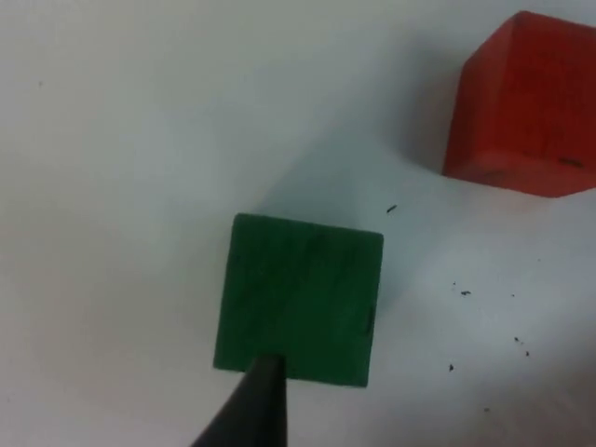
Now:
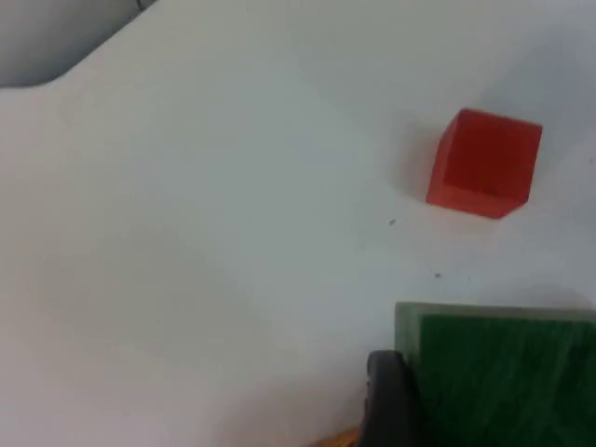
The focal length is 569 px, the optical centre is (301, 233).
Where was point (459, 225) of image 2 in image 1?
[497, 209]
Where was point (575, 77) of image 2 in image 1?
out of view
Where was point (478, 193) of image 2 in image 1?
[551, 163]
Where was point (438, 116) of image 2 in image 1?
[457, 33]
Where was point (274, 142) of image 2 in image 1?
[193, 83]
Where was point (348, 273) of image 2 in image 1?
hidden
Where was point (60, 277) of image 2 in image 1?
out of view
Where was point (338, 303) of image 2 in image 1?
hidden
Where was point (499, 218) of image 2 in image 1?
[556, 197]
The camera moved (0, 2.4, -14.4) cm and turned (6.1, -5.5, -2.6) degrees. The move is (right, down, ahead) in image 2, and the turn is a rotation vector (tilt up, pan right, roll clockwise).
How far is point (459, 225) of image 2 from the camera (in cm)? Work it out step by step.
In image 1: (497, 209)
Lens distortion: small
With the camera's turn undone = (497, 209) rotated by (-6.1, 5.5, 2.6) degrees = (560, 280)
Disparity in x = 560 - 459 = 101 px
Pixels from centre = 560 - 301 = 259 px
Depth = (focal length × move right - pixels from centre × move ahead) / disparity = (569 × 0 - 259 × (-14.4)) / 101 = (0 - (-3729.6)) / 101 = 3729.6 / 101 = 36.9 cm
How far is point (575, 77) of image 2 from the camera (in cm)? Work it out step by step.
In image 1: out of view, so can't triangulate
Depth by eye ≈ 38.7 cm
